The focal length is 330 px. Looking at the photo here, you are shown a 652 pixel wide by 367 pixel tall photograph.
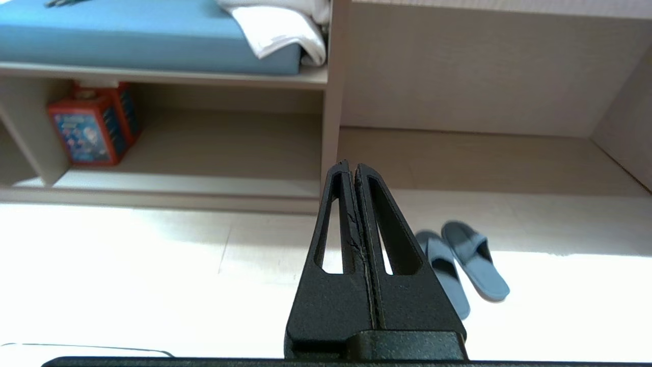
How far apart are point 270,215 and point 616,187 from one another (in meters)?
1.265

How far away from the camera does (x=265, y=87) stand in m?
0.765

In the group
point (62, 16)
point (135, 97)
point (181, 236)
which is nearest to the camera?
point (62, 16)

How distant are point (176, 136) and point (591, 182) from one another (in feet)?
5.062

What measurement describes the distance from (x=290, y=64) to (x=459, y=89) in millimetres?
848

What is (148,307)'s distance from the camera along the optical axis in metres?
0.768

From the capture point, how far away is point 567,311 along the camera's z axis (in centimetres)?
81.6

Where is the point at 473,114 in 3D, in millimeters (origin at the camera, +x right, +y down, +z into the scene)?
(622, -295, 1397)

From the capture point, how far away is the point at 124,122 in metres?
1.060

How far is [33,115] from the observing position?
874mm

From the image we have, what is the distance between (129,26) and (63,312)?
660 mm

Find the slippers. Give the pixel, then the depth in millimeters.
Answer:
(481, 270), 879 millimeters

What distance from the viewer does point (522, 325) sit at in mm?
785

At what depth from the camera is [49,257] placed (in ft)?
2.793

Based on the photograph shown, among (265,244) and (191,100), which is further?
(191,100)

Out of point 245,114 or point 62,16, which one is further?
point 245,114

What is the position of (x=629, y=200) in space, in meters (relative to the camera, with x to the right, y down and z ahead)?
(1.070, 0.059, 1.153)

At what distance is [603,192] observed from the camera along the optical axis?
118.1 cm
